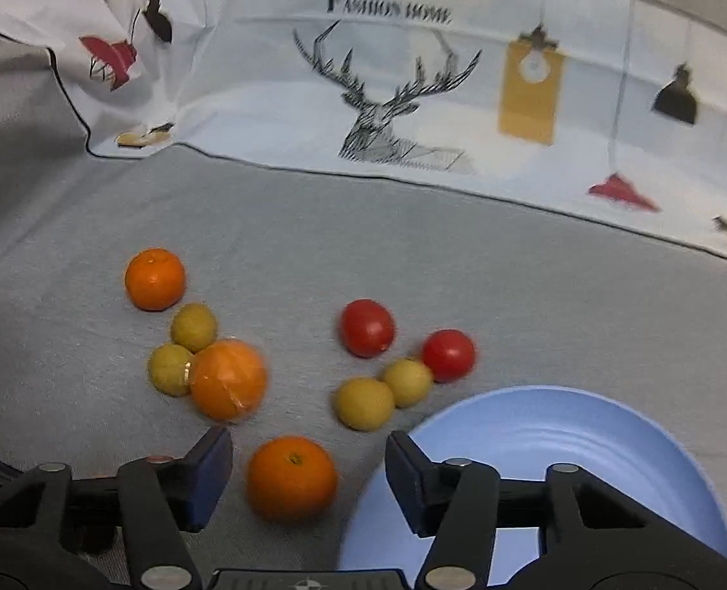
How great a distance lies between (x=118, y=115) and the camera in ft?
1.43

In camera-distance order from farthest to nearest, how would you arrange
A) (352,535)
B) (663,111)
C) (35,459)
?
(663,111), (35,459), (352,535)

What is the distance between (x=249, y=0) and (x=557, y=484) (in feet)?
1.74

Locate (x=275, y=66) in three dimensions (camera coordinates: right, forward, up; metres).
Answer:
(-0.091, 0.490, 0.255)

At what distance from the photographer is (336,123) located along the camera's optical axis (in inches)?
18.75

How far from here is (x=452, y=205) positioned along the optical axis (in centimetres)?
38.6

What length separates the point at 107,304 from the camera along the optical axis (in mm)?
280

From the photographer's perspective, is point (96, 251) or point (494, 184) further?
point (494, 184)

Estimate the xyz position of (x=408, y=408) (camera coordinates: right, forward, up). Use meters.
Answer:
(0.024, 0.251, -0.060)

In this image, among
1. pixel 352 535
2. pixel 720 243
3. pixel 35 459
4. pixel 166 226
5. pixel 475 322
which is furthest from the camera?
pixel 720 243

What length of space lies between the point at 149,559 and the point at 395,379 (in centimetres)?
19.5

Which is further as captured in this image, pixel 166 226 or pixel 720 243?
pixel 720 243

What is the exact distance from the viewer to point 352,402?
232mm

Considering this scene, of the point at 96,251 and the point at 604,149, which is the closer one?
the point at 96,251

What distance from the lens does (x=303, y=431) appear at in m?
0.24

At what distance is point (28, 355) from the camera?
0.24 meters

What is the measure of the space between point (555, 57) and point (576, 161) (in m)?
0.11

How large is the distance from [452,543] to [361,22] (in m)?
0.51

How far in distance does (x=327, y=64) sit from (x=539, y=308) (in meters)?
0.35

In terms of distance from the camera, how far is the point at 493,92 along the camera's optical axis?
0.47 metres

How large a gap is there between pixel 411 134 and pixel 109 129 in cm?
30.8

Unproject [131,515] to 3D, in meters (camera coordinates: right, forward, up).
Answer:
(-0.039, 0.069, -0.037)

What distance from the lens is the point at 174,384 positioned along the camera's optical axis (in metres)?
0.23
